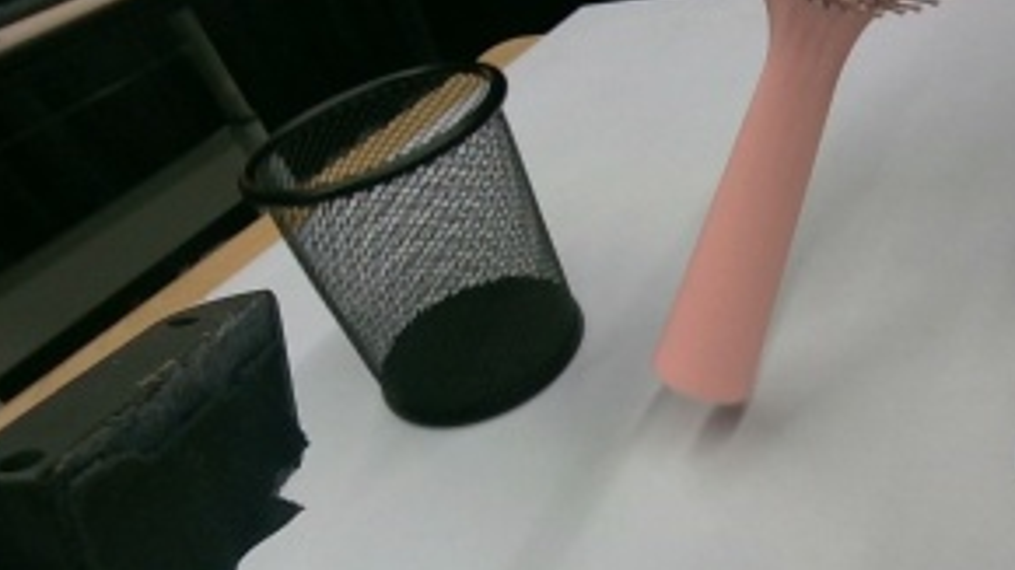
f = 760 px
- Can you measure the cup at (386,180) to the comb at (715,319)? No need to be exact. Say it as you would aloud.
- ten centimetres
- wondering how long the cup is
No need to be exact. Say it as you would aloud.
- twelve centimetres
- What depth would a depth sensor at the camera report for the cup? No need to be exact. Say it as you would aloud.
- twenty-two centimetres
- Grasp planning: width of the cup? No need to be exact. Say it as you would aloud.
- eight centimetres
